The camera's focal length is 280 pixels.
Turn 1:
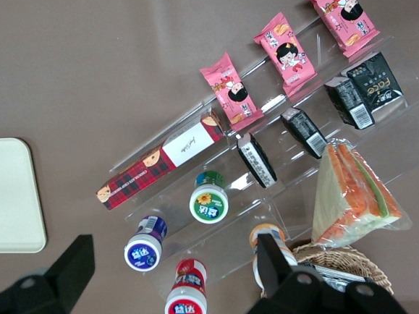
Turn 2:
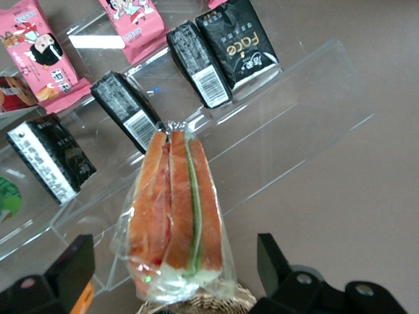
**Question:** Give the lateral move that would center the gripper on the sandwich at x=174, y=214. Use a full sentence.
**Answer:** The TCP must translate sideways to align with the sandwich at x=174, y=214, by 0.2 centimeters to the left.

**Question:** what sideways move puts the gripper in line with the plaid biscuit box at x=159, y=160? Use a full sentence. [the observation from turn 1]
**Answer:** The left-right offset of the plaid biscuit box at x=159, y=160 with respect to the end effector is 5.0 centimeters to the left.

